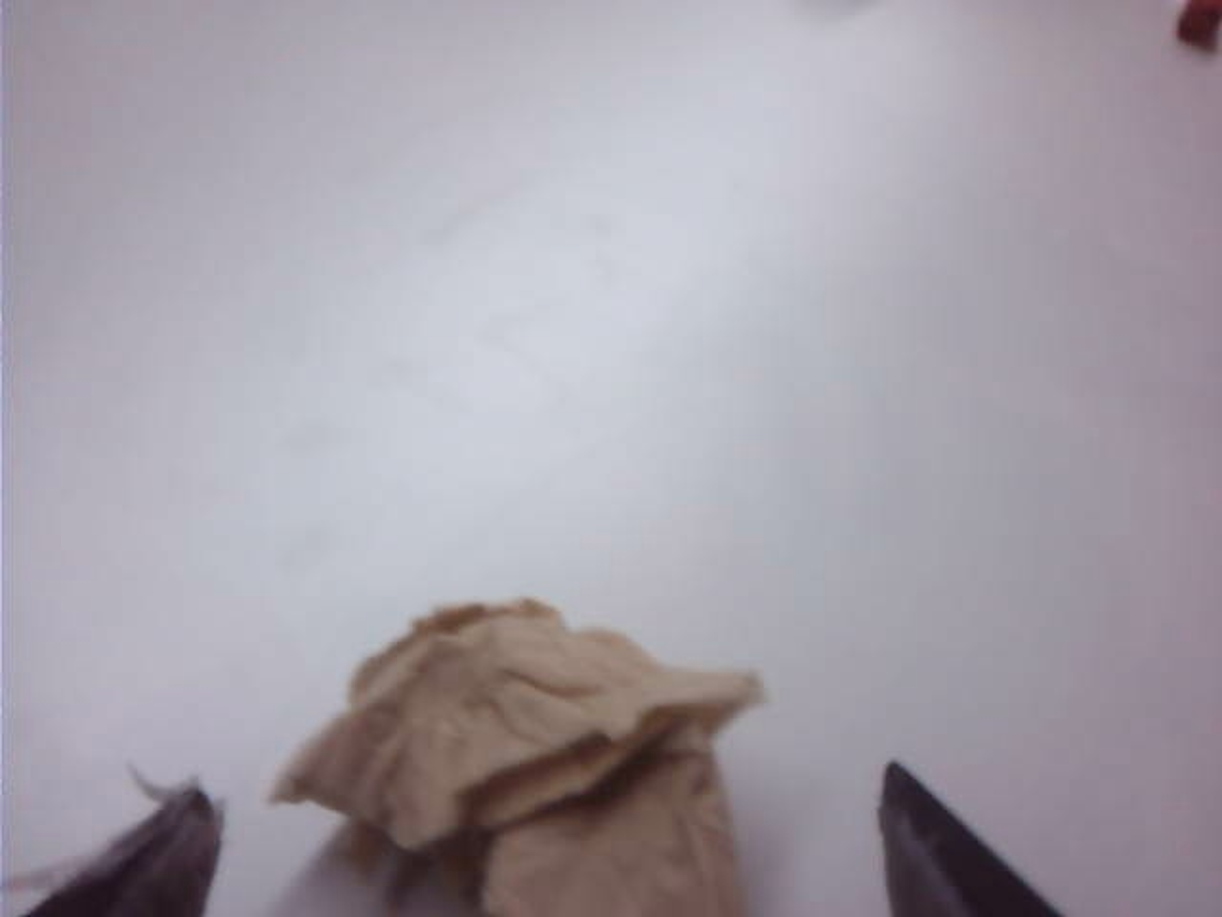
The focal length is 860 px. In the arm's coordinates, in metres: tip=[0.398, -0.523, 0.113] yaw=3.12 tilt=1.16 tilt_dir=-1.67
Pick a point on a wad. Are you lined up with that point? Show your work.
Wad: at (535, 736)
Spot straight below the gripper: (519, 864)
Gap right in the picture: about 0.000 m
Gap up in the picture: about 0.016 m
Picture right, in the arm's axes = (cos(yaw), sin(yaw)) = (cos(3.12), sin(3.12)) = (-1.000, 0.022)
Picture up, in the arm's axes = (-sin(yaw), cos(yaw)) = (-0.022, -1.000)
Move = gap right * picture right + gap up * picture up = 0.000 * (-1.000, 0.022) + 0.016 * (-0.022, -1.000) = (0.000, -0.016) m
New position = tip + move = (0.398, -0.523) + (0.000, -0.016) = (0.398, -0.539) m
Distance to move = sqrt(0.000^2 + (-0.016)^2) = 0.016 m
Lined up (within 0.02 m)? 0.016 < 0.02, so yes
